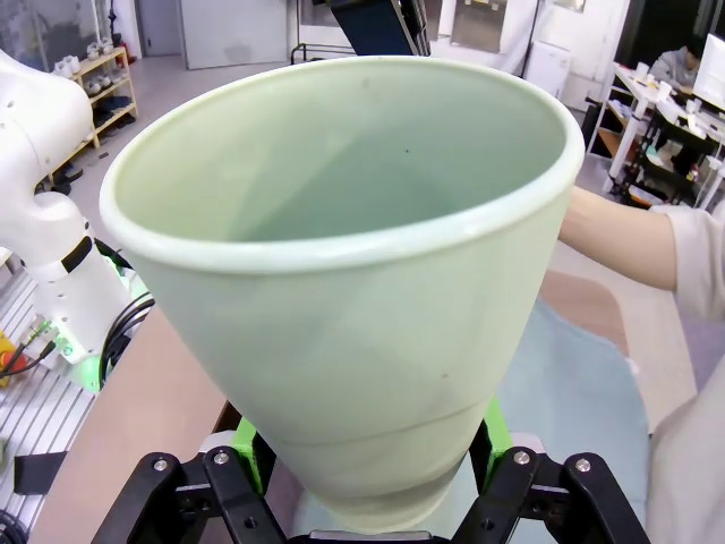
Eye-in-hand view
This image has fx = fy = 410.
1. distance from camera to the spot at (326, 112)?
Around 10 cm.
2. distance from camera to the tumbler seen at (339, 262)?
Around 5 cm.
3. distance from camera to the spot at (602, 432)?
Around 37 cm.
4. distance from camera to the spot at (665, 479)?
Around 30 cm.
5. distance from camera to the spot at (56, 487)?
Around 29 cm.
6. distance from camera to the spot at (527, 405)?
Around 38 cm.
